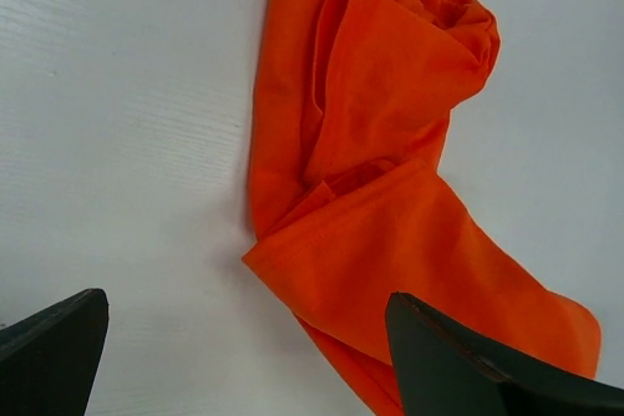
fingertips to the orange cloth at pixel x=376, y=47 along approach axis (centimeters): 19
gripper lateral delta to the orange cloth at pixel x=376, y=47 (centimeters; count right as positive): 7
